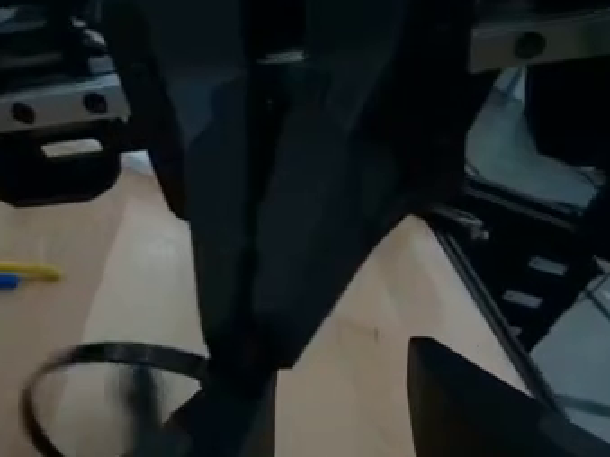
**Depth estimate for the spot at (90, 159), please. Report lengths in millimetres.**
165

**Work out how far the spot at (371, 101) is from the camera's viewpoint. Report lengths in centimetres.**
9.0

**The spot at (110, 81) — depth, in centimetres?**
14.3

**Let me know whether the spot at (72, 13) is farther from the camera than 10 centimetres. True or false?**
True

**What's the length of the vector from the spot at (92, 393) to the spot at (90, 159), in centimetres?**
9.7

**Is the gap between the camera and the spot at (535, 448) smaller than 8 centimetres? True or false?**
True

